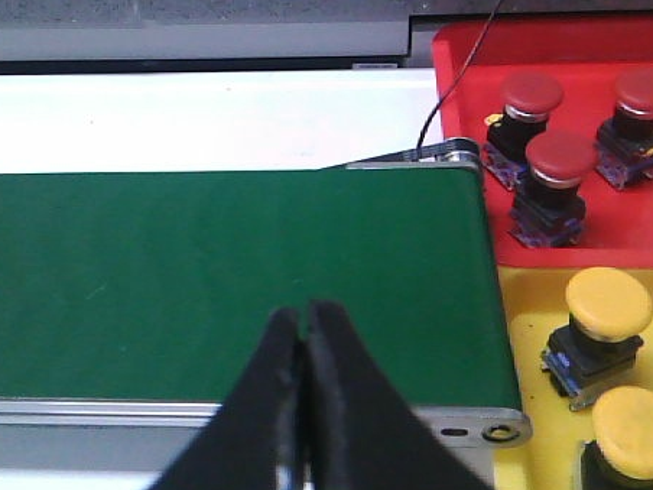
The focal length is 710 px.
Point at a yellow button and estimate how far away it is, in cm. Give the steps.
Location: (642, 432)
Edges: (642, 389), (642, 479)
Span in pixels = 479 − 389 = 90 px
Actual span ≈ 3.5 cm
Depth = focal length × actual span / span in pixels = 710 × 3.5 / 90 = 27.6 cm
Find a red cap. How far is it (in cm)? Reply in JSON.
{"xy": [561, 155], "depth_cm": 39.6}
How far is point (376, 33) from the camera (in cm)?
58.7
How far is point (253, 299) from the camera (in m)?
0.35
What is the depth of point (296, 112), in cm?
56.9
